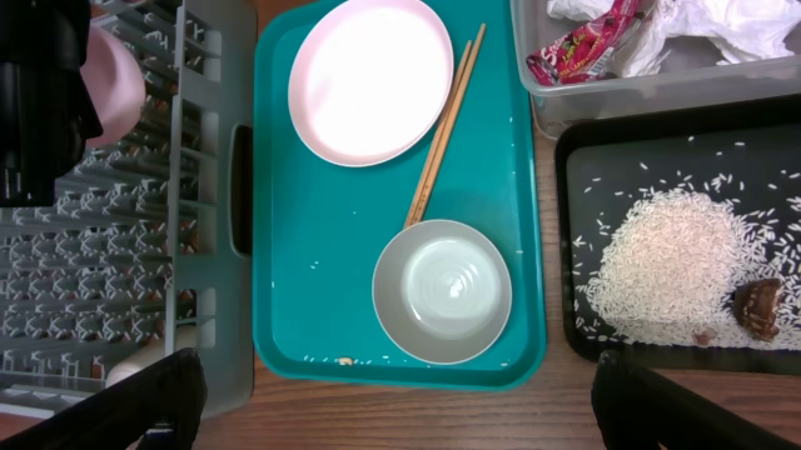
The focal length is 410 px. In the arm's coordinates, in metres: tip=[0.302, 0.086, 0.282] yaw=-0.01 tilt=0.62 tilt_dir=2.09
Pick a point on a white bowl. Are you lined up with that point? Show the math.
White bowl: pixel (441, 276)
Where the gripper would land if it went straight down: (505, 294)
Error right in the picture ≈ -0.061 m
Error up in the picture ≈ 0.013 m
Picture right, in the arm's axes = (cos(yaw), sin(yaw)) = (cos(-0.01), sin(-0.01)) = (1.000, -0.010)
Picture up, in the arm's axes = (-sin(yaw), cos(yaw)) = (0.010, 1.000)
Move = error right × picture right + error up × picture up = -0.061 × (1.000, -0.010) + 0.013 × (0.010, 1.000) = (-0.061, 0.014) m
New position = tip + move = (0.302, 0.086) + (-0.061, 0.014) = (0.241, 0.100) m
Length of the move = √((-0.061)² + 0.014²) = 0.063 m
Lined up (within 0.02 m)? 0.063 ≥ 0.02, so no
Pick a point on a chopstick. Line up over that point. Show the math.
Chopstick: pixel (443, 133)
Where the gripper would land if it went straight down: (505, 294)
Error right in the picture ≈ -0.058 m
Error up in the picture ≈ 0.152 m
Picture right, in the arm's axes = (cos(yaw), sin(yaw)) = (cos(-0.01), sin(-0.01)) = (1.000, -0.010)
Picture up, in the arm's axes = (-sin(yaw), cos(yaw)) = (0.010, 1.000)
Move = error right × picture right + error up × picture up = -0.058 × (1.000, -0.010) + 0.152 × (0.010, 1.000) = (-0.056, 0.153) m
New position = tip + move = (0.302, 0.086) + (-0.056, 0.153) = (0.246, 0.239) m
Length of the move = √((-0.056)² + 0.153²) = 0.163 m
Lined up before the move (within 0.02 m)? 0.163 ≥ 0.02, so no
